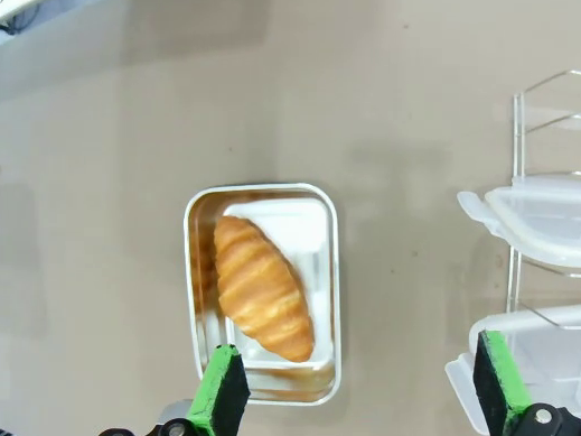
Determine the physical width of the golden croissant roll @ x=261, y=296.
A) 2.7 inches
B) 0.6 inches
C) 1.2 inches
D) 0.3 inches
A)
